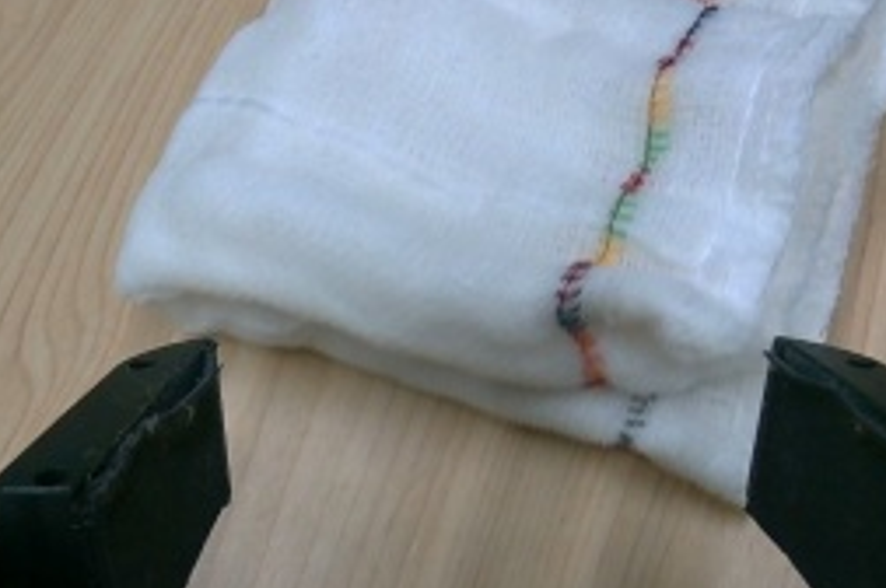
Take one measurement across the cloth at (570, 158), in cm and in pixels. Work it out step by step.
Actual size: about 13.2 cm
Endpoints: (225, 49), (846, 245)
Size in pixels = sqrt((846 - 225)^2 + (245 - 49)^2) = 651 px
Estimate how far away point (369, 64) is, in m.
0.148
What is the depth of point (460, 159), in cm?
14.0
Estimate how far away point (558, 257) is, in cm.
12.8
